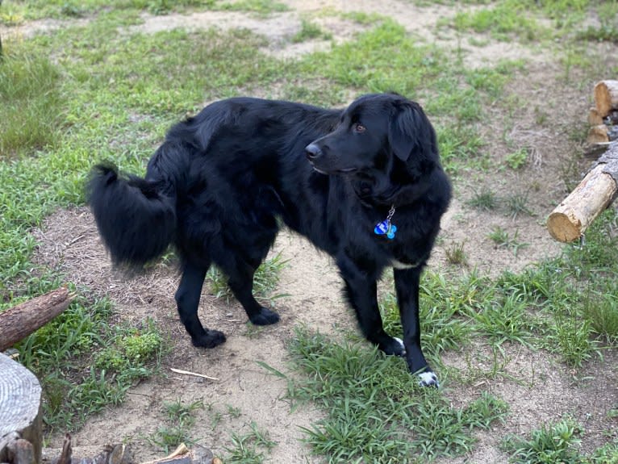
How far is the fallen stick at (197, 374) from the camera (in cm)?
367.0
